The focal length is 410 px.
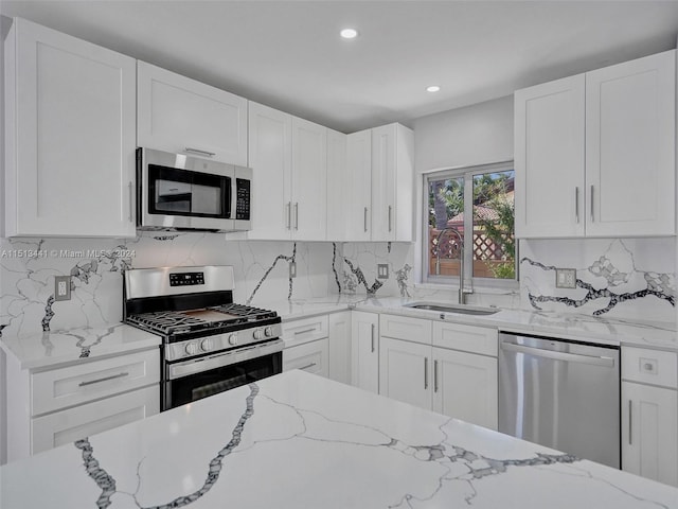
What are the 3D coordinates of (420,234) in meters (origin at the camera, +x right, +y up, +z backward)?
(0.68, 0.16, -3.44)

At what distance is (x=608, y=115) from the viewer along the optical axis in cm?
221

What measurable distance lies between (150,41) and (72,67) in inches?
17.2

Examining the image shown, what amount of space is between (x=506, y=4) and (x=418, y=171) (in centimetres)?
164

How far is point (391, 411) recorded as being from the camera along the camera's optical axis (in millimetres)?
985

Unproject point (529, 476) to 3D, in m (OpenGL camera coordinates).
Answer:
(0.33, -0.38, -0.71)

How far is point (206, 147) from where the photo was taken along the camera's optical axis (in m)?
2.41

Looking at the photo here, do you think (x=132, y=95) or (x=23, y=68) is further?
(x=132, y=95)

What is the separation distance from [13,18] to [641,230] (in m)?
3.15

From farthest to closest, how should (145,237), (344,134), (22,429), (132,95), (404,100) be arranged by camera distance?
(344,134), (404,100), (145,237), (132,95), (22,429)

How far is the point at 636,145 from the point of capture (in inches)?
84.1

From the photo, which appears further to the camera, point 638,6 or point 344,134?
point 344,134

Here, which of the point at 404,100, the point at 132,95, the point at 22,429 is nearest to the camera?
the point at 22,429

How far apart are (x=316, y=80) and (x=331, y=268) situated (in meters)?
1.75

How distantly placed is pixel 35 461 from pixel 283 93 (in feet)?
8.51

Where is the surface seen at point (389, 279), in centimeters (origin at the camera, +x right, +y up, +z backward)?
(44, -22, -359)

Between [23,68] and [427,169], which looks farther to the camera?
[427,169]

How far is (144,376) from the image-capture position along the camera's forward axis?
1919 mm

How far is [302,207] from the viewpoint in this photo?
3.04 meters

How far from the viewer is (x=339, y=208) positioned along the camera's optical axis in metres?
3.38

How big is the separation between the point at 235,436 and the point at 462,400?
78.0 inches

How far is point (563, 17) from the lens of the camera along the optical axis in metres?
1.92

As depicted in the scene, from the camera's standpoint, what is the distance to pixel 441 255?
3389 mm
